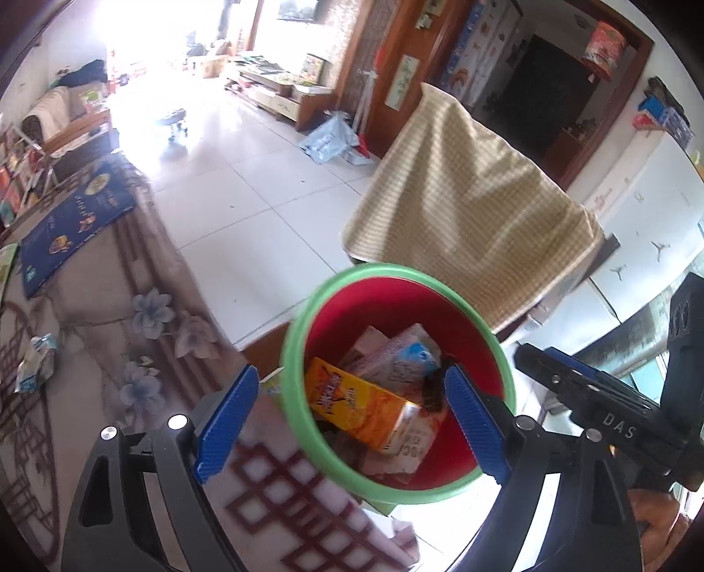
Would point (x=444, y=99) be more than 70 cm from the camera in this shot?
No.
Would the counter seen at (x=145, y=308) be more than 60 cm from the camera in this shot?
No.
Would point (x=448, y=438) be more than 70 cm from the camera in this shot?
No.
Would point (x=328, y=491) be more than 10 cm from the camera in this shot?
Yes.
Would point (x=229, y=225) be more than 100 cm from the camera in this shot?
Yes.
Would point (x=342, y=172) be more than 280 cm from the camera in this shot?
No.
